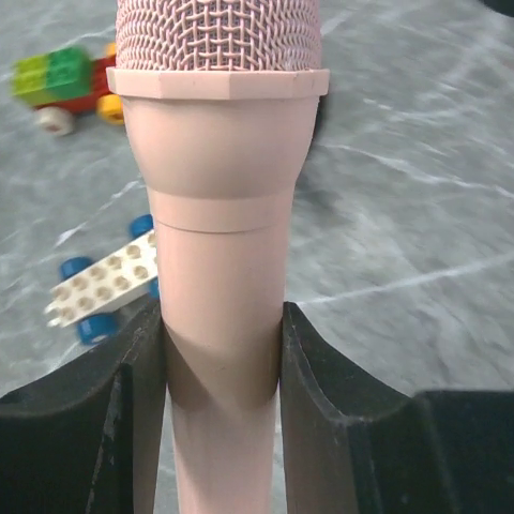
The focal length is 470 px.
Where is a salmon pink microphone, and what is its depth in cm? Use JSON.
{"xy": [220, 80], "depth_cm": 8.4}
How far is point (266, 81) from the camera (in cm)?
8.6
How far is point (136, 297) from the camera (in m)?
0.33
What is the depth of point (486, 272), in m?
0.27
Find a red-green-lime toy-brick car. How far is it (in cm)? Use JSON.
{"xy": [59, 77], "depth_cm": 35.4}
